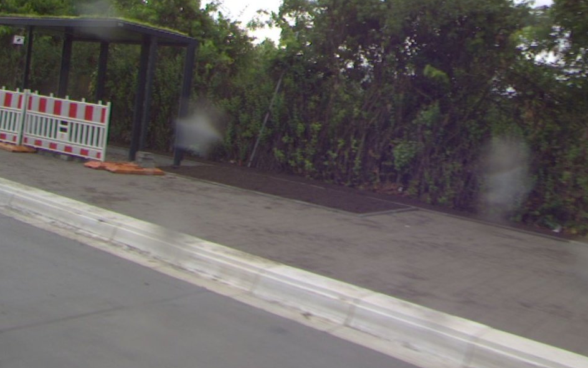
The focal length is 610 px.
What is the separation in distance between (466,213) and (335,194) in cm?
221

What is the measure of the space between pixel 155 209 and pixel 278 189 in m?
2.83

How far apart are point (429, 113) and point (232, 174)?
149 inches

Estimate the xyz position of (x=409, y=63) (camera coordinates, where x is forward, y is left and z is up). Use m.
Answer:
(13.86, -2.67, 2.66)

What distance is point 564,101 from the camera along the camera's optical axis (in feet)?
34.1

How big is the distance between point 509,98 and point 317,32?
14.5 feet

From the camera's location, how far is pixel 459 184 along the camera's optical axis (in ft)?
34.1

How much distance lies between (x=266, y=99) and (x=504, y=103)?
514cm

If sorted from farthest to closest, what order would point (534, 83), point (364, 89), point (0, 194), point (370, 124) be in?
point (364, 89) → point (370, 124) → point (534, 83) → point (0, 194)

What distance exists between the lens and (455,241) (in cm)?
771

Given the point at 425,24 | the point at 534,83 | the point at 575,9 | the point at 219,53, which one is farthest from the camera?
the point at 219,53

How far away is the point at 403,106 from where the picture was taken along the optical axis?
1197 cm

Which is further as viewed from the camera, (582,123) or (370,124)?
(370,124)

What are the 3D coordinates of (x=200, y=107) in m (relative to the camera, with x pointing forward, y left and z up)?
(14.60, 2.12, 1.71)

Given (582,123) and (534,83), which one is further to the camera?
(534,83)

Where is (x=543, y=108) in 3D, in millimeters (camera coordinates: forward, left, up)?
(10802, -4619, 1328)

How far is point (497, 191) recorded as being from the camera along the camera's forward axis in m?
9.98

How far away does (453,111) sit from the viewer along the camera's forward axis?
11.5 meters

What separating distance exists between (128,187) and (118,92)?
7054 millimetres

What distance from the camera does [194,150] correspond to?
1423cm

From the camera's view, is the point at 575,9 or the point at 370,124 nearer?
the point at 575,9

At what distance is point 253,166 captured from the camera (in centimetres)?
1319

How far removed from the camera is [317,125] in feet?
41.4
